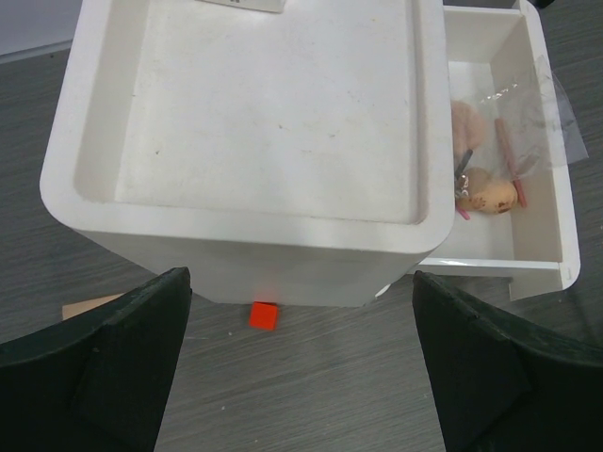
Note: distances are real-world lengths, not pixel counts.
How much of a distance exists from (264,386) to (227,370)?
0.136ft

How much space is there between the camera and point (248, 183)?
0.220 meters

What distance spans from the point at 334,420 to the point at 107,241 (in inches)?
11.97

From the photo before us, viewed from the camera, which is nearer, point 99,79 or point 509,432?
point 509,432

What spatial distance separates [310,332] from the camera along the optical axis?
42.9 centimetres

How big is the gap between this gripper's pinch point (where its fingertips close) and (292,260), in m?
0.070

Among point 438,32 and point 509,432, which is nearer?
point 509,432

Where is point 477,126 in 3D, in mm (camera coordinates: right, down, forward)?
(173, -98, 397)

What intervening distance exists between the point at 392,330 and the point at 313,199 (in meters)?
0.261

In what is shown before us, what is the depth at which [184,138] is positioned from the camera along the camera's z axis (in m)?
0.229

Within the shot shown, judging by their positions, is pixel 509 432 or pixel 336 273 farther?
pixel 336 273

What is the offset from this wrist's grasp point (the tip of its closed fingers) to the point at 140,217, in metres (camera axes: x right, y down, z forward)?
(-0.073, -0.022, 0.036)

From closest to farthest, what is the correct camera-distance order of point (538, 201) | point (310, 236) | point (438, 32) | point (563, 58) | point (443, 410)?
point (443, 410) → point (310, 236) → point (438, 32) → point (538, 201) → point (563, 58)

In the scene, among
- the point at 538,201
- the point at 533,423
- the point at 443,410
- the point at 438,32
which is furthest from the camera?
the point at 538,201

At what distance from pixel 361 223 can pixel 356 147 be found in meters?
0.053

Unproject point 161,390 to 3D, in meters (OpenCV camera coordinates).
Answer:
(-0.041, 0.049, 0.120)

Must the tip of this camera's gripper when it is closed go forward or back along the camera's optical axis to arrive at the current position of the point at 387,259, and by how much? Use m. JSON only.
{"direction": "forward", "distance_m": 0.058}

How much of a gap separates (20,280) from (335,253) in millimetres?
414

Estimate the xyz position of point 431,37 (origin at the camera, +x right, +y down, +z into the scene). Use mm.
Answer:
(76, -110, 236)

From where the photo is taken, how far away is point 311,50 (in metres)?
0.245

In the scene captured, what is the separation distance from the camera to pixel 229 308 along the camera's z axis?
43.7 centimetres

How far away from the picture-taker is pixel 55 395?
0.070 m

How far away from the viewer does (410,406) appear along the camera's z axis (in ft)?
1.331

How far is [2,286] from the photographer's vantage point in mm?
448

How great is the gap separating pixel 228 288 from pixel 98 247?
21.0 centimetres

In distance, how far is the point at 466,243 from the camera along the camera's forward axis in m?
0.374

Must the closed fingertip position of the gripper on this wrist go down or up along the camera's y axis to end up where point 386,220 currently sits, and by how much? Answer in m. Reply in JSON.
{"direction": "up", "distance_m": 0.021}
